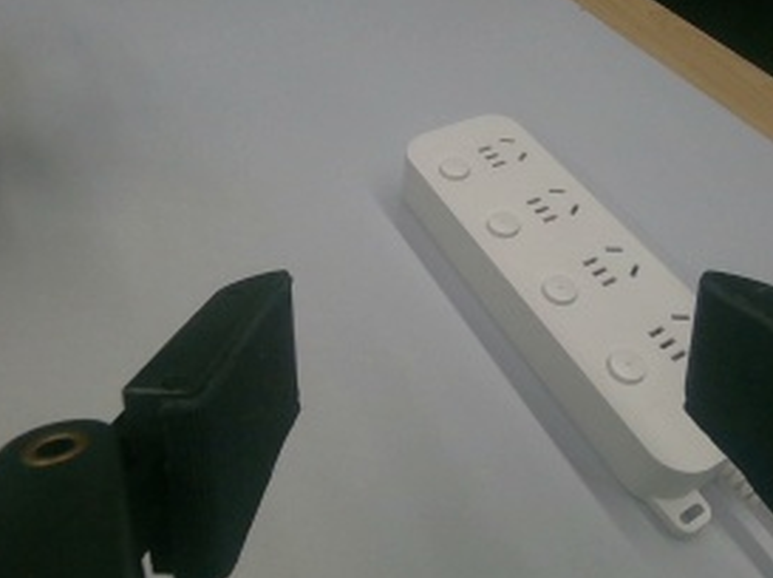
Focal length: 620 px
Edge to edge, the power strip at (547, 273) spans 7.4 centimetres.
